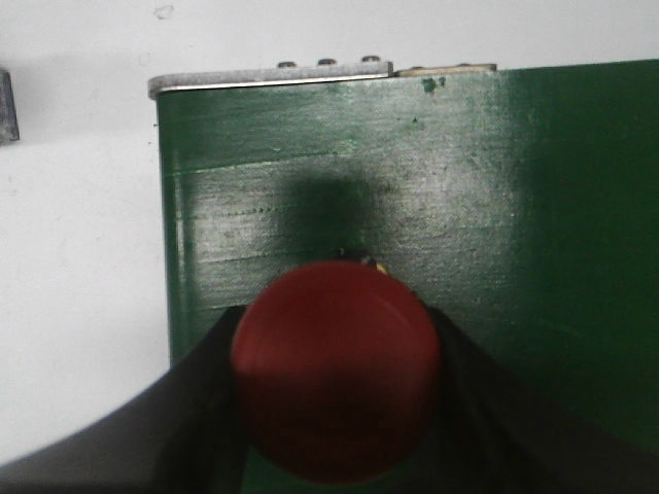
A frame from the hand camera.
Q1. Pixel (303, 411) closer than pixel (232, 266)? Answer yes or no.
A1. yes

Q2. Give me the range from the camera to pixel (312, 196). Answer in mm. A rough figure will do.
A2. around 164 mm

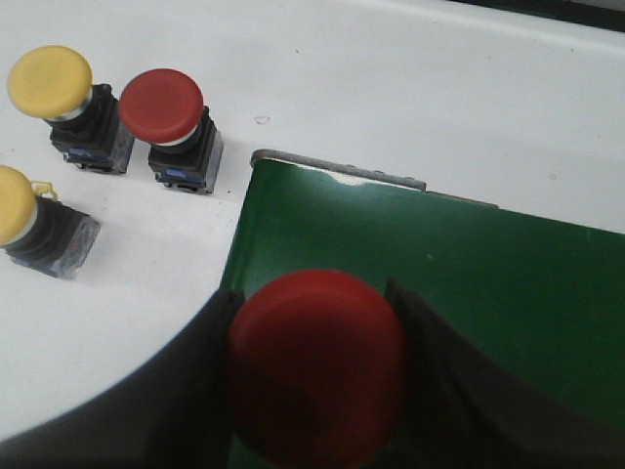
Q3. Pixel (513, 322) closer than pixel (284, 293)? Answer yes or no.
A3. no

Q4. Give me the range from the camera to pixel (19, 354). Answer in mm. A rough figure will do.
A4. around 259 mm

